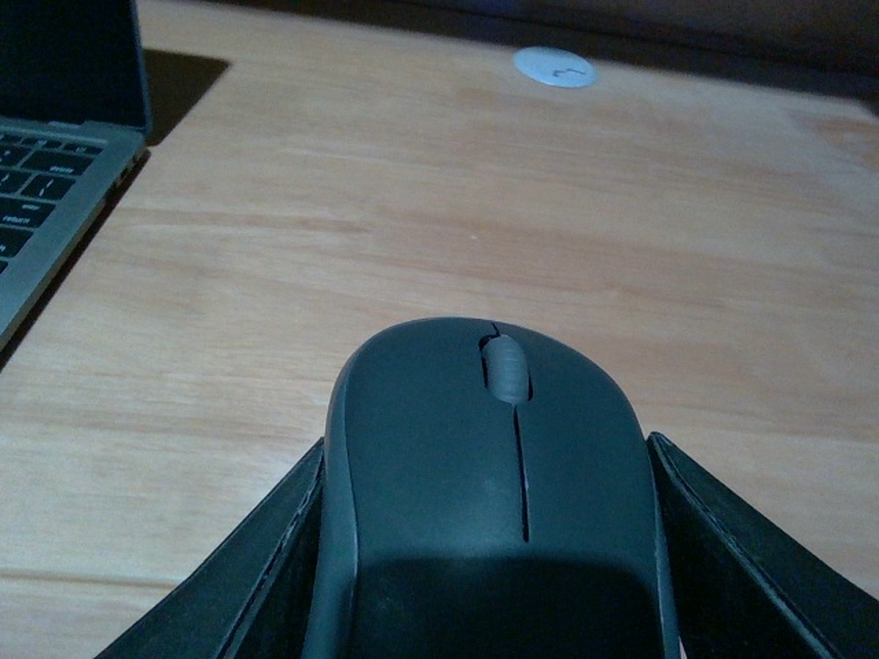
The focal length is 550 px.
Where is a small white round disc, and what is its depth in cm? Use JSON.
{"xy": [556, 66], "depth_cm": 48.0}
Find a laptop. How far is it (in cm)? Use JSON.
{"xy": [55, 153], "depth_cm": 27.7}
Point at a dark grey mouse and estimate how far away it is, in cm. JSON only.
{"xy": [495, 481], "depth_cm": 7.6}
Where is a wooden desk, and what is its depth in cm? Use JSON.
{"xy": [414, 206], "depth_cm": 31.0}
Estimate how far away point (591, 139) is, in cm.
39.9
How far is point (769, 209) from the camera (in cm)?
36.9
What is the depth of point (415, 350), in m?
0.095
